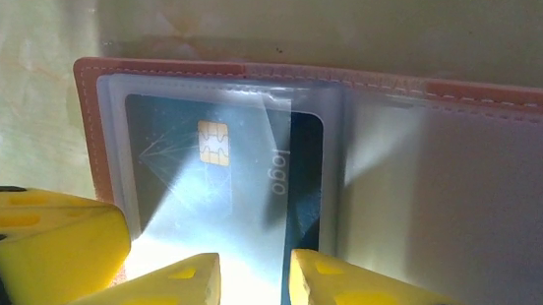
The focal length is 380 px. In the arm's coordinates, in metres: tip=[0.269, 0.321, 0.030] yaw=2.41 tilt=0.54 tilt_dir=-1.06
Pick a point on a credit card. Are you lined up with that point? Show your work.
Credit card: pixel (178, 163)
Spot straight below the gripper: (267, 257)
Offset right in the image ≈ -0.025 m
Offset up in the image ≈ 0.022 m
Image right, in the arm's axes = (cos(yaw), sin(yaw)) = (cos(2.41), sin(2.41)) = (-0.744, 0.668)
Image up, in the arm's axes = (-sin(yaw), cos(yaw)) = (-0.668, -0.744)
Move = offset right × image right + offset up × image up = -0.025 × (-0.744, 0.668) + 0.022 × (-0.668, -0.744) = (0.004, -0.033) m
Target = tip + move = (0.269, 0.321) + (0.004, -0.033) = (0.273, 0.288) m
Distance to move = √(0.004² + (-0.033)²) = 0.033 m
Lined up (within 0.02 m)? 0.033 ≥ 0.02, so no
